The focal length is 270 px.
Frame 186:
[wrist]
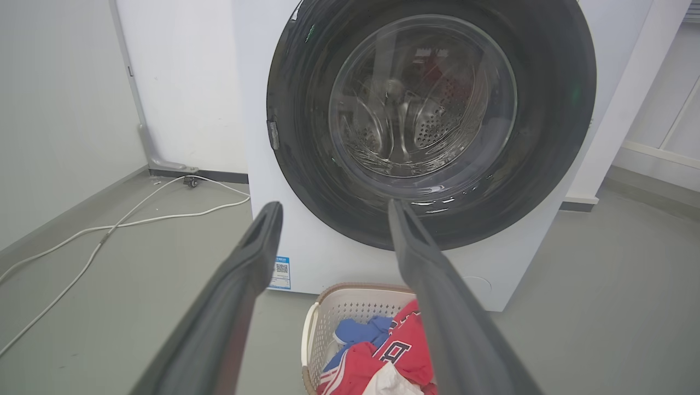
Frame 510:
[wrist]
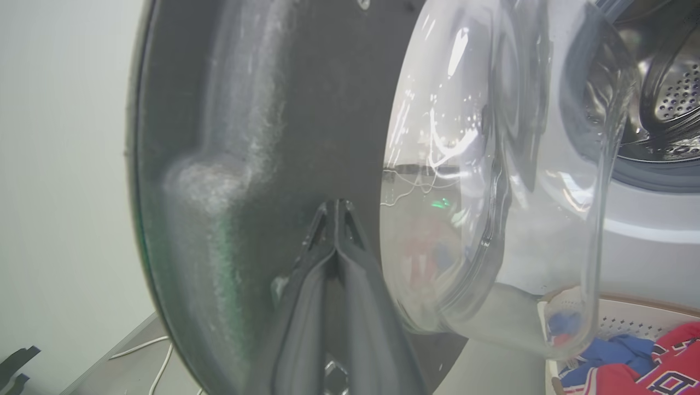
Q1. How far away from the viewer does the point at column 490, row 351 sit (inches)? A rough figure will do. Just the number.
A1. 22

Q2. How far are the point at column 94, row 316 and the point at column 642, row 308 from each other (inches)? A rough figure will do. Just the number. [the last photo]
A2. 45

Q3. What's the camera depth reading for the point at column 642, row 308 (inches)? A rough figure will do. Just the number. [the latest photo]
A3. 16

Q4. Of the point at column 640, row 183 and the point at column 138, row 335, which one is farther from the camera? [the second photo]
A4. point at column 138, row 335

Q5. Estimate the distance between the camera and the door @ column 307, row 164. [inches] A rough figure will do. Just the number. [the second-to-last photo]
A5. 19

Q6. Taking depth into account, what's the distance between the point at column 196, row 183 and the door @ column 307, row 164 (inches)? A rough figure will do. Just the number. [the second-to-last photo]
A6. 38

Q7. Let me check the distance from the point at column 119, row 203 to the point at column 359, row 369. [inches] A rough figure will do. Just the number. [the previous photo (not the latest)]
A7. 46

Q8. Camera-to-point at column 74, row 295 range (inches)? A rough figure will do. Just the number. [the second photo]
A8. 23

